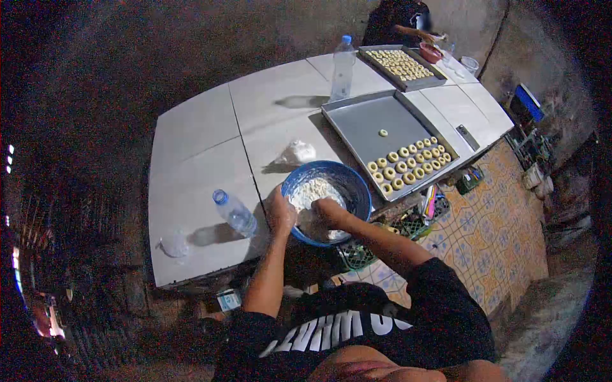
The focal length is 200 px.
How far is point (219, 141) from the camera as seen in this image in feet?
2.373

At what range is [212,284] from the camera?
456mm

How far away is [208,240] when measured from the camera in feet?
1.850

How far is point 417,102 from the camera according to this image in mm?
820

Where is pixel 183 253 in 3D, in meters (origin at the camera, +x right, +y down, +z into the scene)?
(-0.416, 0.207, 0.549)

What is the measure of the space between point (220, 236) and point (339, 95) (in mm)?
721

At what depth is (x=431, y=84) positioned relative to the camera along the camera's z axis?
0.922m

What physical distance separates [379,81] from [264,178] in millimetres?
790

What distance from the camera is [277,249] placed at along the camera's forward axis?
448 millimetres

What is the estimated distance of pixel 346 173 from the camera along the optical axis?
64.1cm

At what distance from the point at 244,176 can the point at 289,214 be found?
280mm

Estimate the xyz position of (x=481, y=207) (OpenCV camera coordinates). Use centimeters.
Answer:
(194.1, 16.9, 150.9)

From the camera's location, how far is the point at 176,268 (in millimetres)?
521

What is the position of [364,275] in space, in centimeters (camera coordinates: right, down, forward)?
(42.4, 60.2, 129.1)

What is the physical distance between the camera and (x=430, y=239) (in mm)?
1410
